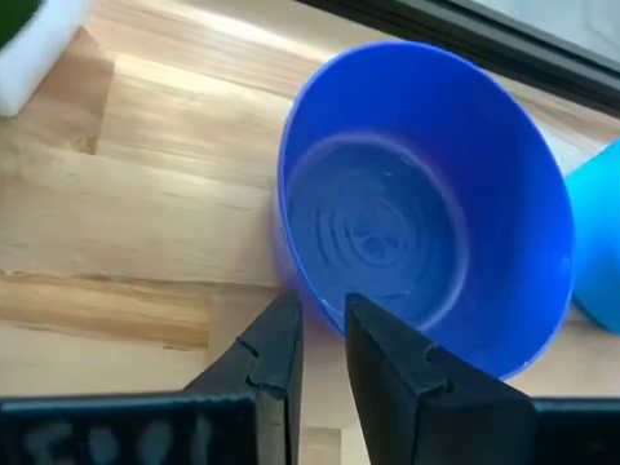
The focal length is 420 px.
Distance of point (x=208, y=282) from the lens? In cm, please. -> The camera is 14.8cm from point (x=208, y=282).
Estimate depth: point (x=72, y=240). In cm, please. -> I'd say 13.3cm.
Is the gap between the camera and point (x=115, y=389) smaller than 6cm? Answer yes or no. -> No
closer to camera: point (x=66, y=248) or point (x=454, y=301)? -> Point (x=66, y=248) is closer to the camera.
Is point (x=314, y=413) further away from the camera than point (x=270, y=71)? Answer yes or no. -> No
